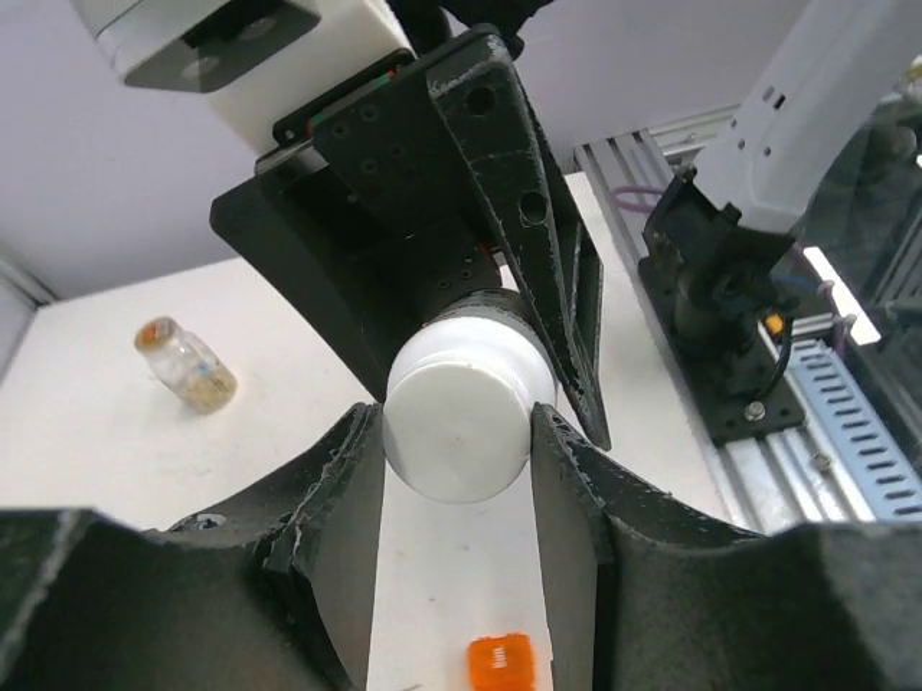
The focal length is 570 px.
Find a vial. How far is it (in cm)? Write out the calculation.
Pixel: (183, 363)
Edge pixels: (145, 325), (224, 404)
Apparent size = √((224 - 145)² + (404 - 325)²) = 112 px
Actual size ≈ 10.1 cm
Distance = focal length · actual size / apparent size = 570 · 10.1 / 112 = 51.4 cm
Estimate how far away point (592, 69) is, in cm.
60.6
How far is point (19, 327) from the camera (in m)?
0.704
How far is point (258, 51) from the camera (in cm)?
14.8
